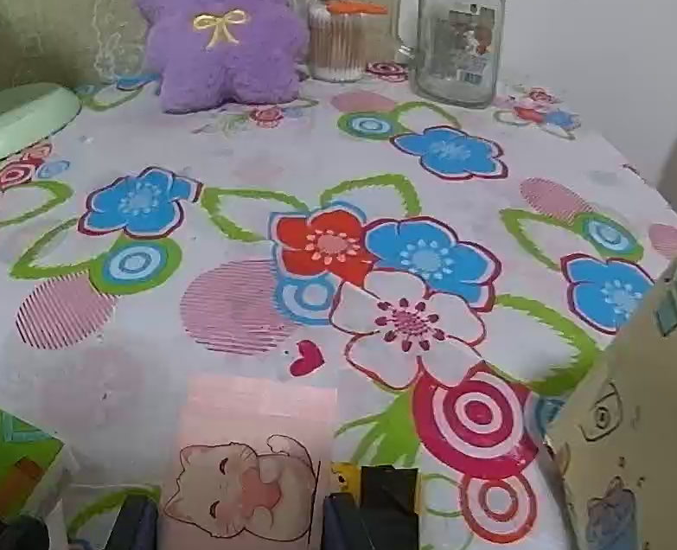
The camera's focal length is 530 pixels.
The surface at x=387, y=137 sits 39.6 centimetres from the camera.
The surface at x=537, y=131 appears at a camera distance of 43.7 centimetres.
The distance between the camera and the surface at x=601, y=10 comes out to 55.2 centimetres.
